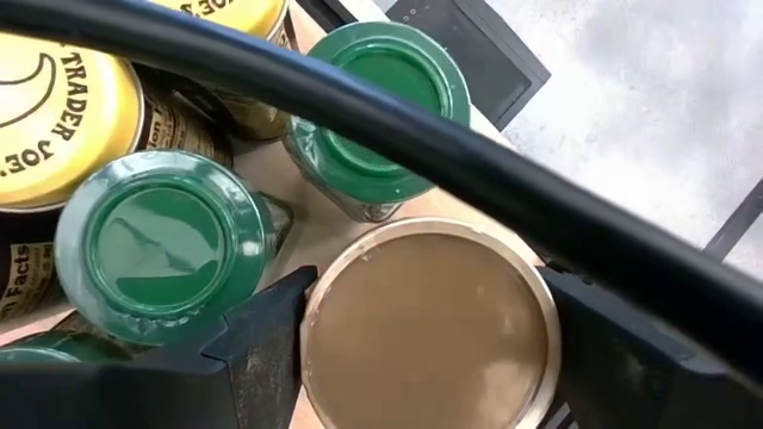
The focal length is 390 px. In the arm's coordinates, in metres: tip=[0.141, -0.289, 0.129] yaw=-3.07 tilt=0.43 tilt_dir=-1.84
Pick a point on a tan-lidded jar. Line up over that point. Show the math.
Tan-lidded jar: pixel (430, 328)
Going straight down, the gripper lands at: (425, 283)
Error right in the image ~ -0.004 m
Error up in the image ~ -0.008 m
Image right, in the arm's axes = (cos(yaw), sin(yaw)) = (cos(-3.07), sin(-3.07)) = (-0.997, -0.072)
Image up, in the arm's axes = (-sin(yaw), cos(yaw)) = (0.072, -0.997)
Move = error right * image right + error up * image up = -0.004 * (-0.997, -0.072) + (-0.008) * (0.072, -0.997) = (0.003, 0.008) m
Goal = tip + move = (0.141, -0.289) + (0.003, 0.008) = (0.144, -0.281) m
Length of the move = sqrt(0.003**2 + 0.008**2) = 0.009 m
Lined up already (within 0.02 m)? 0.009 < 0.02, so yes
